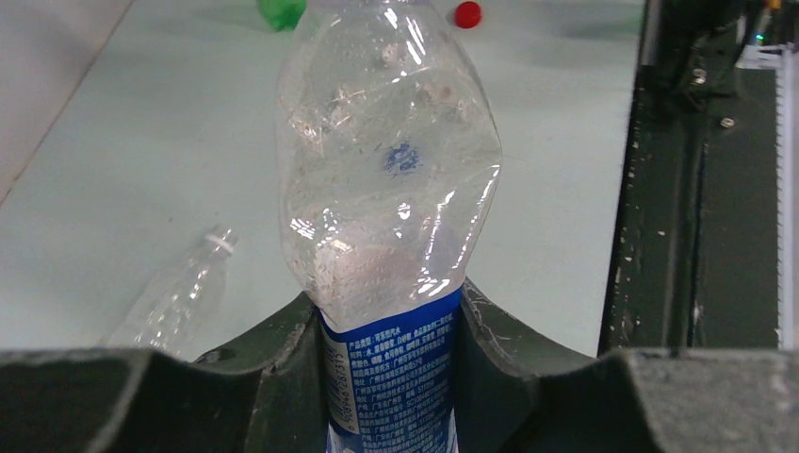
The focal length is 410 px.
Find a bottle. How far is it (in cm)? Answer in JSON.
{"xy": [389, 150], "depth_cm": 9.0}
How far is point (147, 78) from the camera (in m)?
0.55
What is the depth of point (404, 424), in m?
0.11
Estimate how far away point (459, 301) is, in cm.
10.6
